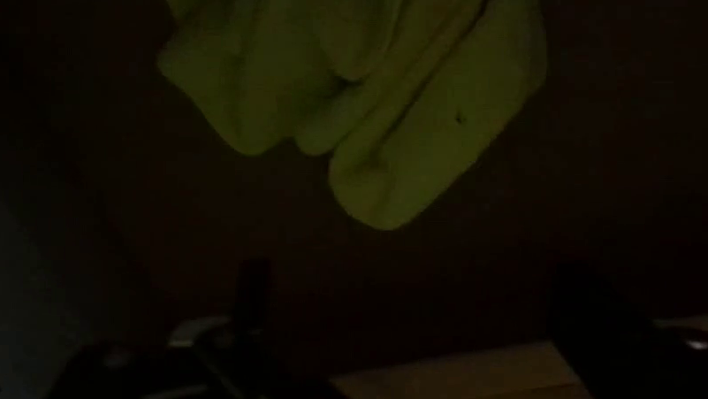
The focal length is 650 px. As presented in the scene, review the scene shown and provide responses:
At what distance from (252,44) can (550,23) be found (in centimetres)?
16.5

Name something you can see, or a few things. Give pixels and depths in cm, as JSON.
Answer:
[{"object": "yellow-green cloth", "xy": [379, 45], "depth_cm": 32.9}]

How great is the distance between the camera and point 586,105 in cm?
39.2

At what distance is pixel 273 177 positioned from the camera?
0.42 metres

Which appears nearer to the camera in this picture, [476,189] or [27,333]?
[27,333]

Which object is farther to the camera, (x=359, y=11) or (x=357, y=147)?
(x=357, y=147)

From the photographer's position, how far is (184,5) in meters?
0.36

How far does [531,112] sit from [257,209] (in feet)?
0.60

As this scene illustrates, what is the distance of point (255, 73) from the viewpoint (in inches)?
13.88

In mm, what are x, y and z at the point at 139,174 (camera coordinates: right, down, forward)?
(-144, -17, 422)

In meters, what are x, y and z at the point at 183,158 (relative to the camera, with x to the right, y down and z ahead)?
(-0.112, -0.027, 0.415)

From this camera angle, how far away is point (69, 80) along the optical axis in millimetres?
390

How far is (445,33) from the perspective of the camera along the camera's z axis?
1.103 feet

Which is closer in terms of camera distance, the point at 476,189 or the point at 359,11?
the point at 359,11

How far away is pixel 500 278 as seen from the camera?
0.45m

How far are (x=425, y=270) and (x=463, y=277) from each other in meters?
0.03

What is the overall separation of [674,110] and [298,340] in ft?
0.96

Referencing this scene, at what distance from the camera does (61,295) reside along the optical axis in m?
0.38
